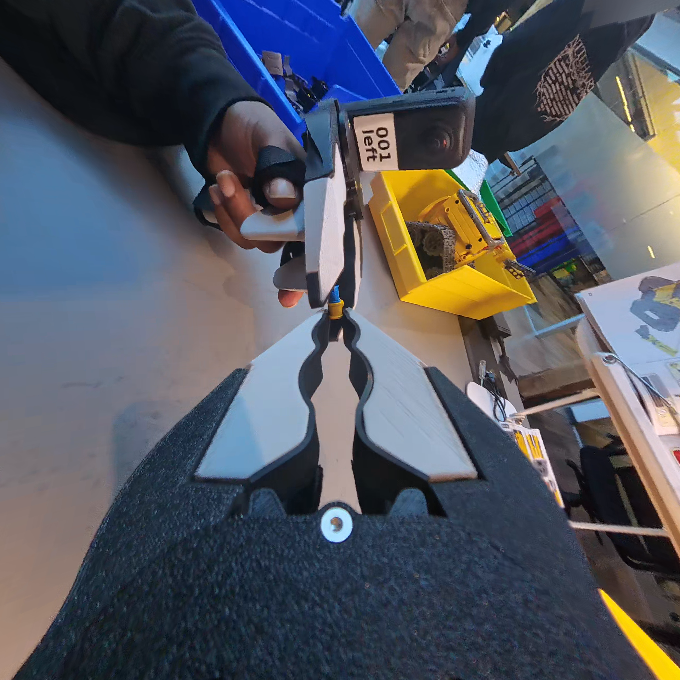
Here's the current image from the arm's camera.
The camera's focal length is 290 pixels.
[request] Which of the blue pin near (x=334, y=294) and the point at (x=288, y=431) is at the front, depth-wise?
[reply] point at (x=288, y=431)
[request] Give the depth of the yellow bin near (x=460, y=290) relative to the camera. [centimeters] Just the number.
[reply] 40.6
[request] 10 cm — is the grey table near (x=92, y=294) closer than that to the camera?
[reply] No.
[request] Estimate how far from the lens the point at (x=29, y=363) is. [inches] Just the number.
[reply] 5.6
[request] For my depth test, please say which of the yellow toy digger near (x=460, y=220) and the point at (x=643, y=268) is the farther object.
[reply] point at (x=643, y=268)
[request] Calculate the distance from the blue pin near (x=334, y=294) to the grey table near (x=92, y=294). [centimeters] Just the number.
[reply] 15.1
